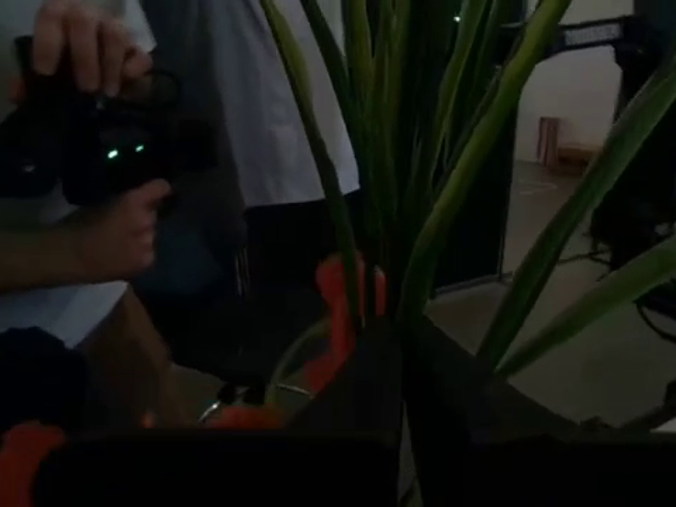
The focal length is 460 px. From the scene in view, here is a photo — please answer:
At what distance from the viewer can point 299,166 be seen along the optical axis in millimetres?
2090

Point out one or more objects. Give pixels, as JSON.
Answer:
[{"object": "person", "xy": [119, 245]}]

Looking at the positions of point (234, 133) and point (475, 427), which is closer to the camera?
point (475, 427)

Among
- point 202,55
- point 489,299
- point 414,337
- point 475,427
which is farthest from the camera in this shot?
point 489,299

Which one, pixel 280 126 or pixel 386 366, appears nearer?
pixel 386 366

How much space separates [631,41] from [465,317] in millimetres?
2217

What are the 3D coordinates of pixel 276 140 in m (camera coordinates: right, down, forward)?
(-0.263, -0.491, 2.010)

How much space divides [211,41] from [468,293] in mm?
2133

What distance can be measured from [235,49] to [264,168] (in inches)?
18.86

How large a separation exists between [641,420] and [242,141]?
5.731ft

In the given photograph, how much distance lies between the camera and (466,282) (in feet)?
10.141

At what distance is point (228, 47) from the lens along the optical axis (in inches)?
71.81

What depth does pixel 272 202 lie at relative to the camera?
208.4 centimetres

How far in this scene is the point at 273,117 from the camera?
1975mm

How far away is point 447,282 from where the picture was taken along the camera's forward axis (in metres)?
3.032

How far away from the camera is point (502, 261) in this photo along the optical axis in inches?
125.36

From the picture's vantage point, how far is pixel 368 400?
6.5 centimetres

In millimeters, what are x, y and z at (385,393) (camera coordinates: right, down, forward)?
(7, 21, 67)
